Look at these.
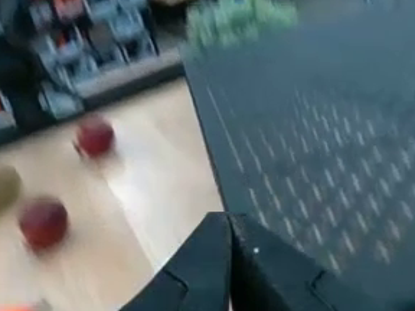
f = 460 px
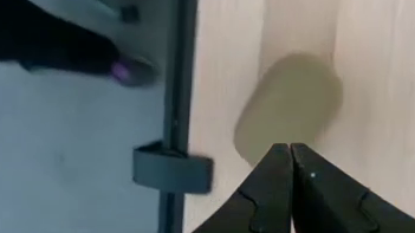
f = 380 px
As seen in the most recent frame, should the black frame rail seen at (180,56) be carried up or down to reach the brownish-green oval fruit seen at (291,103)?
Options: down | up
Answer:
down
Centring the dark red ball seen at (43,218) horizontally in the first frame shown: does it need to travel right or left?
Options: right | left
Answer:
right
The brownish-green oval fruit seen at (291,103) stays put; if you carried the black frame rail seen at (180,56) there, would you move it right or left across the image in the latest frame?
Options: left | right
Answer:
right
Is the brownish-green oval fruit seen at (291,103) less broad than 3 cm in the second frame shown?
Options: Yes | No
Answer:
No
